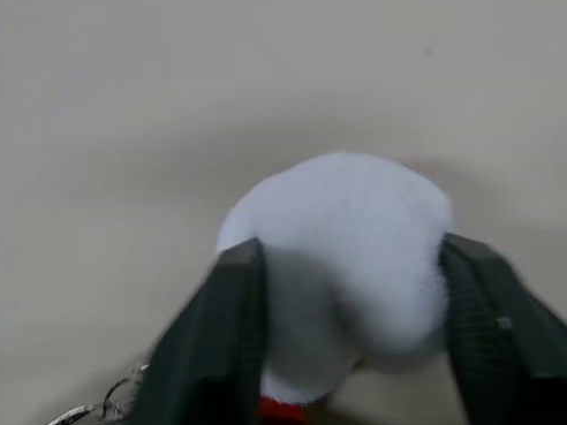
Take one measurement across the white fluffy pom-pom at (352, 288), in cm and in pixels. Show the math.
Physical span ≈ 4.4 cm
Edge pixels: (312, 159), (376, 366)
Span in the image = √((376 - 312)² + (366 - 159)²) = 217 px
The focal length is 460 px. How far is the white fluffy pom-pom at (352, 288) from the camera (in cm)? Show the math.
Depth = focal length · physical span / span in the image = 460 · 4.4 / 217 = 9.3 cm
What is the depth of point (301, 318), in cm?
8.6
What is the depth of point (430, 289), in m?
0.083
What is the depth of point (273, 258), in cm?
8.8
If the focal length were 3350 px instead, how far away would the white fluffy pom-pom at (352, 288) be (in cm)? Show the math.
Depth = focal length · physical span / span in the image = 3350 · 4.4 / 217 = 67.9 cm
